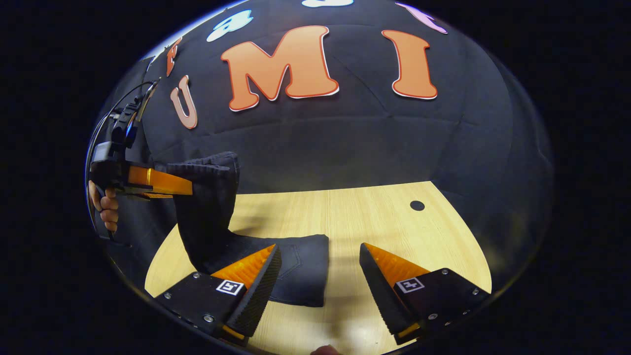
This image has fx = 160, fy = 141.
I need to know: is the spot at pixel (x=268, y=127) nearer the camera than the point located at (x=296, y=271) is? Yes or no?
no
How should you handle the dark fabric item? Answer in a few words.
Pinch an edge and lift gently.
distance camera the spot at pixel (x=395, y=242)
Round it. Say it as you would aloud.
thirteen inches
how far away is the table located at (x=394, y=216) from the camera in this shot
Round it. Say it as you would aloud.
sixteen inches
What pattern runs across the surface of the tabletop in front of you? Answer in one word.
Woodgrain
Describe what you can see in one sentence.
My two gripper fingers are open over a light wooden table with a dark piece of fabric on it, while another gripper held by a hand reaches in from the left, in front of a black backdrop with colourful letters.
